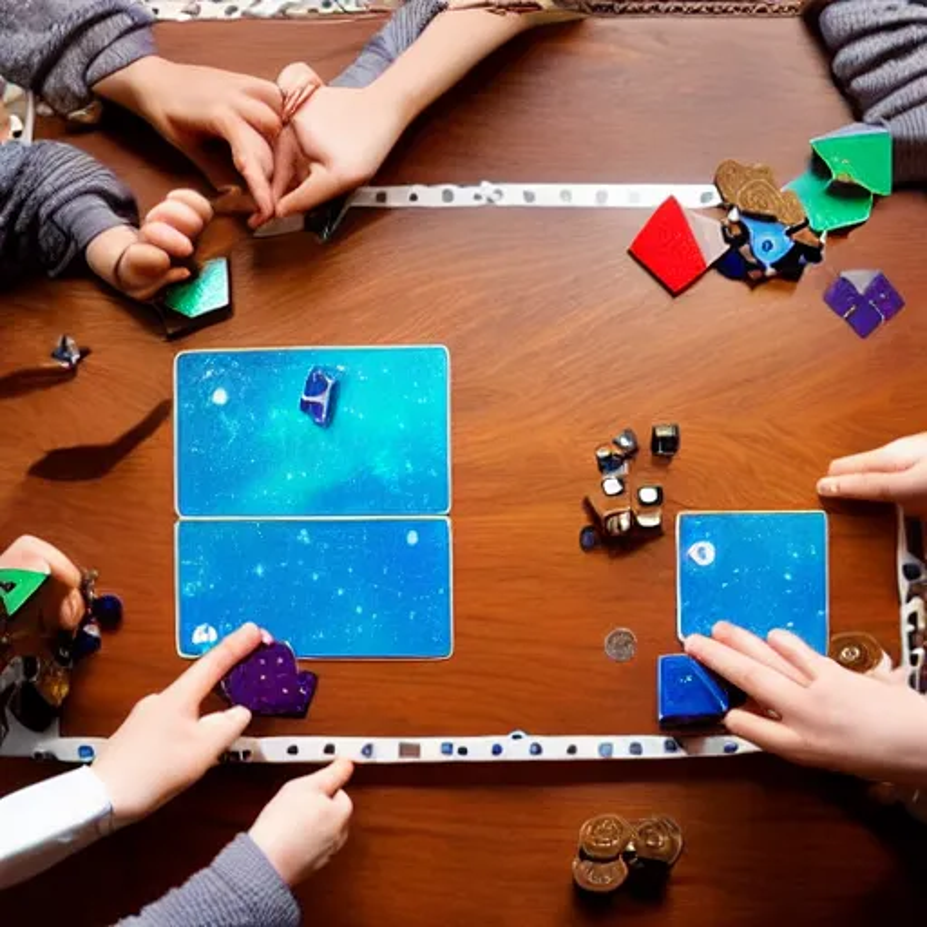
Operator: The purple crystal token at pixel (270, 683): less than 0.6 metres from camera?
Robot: No.
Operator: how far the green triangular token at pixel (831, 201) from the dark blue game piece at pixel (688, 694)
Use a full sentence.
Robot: The green triangular token at pixel (831, 201) and the dark blue game piece at pixel (688, 694) sit about 0.36 metres from each other.
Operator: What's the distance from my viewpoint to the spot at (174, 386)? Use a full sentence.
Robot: The spot at (174, 386) appears at a camera distance of 1.23 metres.
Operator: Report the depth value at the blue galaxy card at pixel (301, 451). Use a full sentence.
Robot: From the lens, the blue galaxy card at pixel (301, 451) is about 1.22 metres away.
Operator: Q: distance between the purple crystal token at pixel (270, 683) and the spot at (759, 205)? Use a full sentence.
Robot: The segment joining the purple crystal token at pixel (270, 683) and the spot at (759, 205) has a length of 0.47 metres.
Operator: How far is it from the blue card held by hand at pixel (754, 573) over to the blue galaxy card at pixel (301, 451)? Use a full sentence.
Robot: The straight-line distance between the blue card held by hand at pixel (754, 573) and the blue galaxy card at pixel (301, 451) is 0.33 metres.
